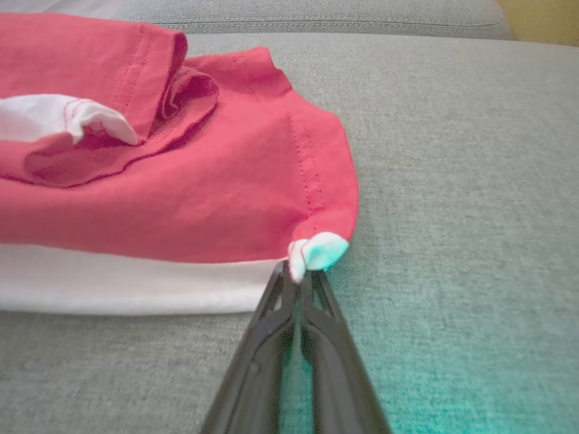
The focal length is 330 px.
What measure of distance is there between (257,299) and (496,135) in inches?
5.50

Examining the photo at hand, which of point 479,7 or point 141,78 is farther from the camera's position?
point 479,7

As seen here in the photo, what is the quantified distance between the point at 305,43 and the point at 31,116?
186 millimetres

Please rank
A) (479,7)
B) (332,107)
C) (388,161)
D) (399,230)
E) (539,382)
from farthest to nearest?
(479,7), (332,107), (388,161), (399,230), (539,382)

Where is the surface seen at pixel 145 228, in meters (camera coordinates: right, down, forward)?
(-0.045, 0.004, 0.101)

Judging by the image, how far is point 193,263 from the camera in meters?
0.105

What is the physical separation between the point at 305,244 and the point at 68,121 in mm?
96

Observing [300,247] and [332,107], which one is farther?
[332,107]

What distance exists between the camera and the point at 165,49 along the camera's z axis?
15.1cm

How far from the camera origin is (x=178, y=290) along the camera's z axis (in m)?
0.099

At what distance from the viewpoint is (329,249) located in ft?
0.319

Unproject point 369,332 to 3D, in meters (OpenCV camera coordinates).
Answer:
(0.023, 0.034, 0.092)

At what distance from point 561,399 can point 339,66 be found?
19.8cm

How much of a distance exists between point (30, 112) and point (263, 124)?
85 mm

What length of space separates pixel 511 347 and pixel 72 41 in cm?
20.7

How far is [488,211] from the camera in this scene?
4.85 inches

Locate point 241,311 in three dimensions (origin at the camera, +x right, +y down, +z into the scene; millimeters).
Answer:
(-15, 29, 98)

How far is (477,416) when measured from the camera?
0.256 feet

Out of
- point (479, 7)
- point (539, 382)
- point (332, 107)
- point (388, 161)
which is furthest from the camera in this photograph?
point (479, 7)

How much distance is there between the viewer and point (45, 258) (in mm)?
100

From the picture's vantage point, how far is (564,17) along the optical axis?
15.19 inches

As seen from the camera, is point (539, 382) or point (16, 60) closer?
point (539, 382)

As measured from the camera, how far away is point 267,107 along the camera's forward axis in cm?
15.6
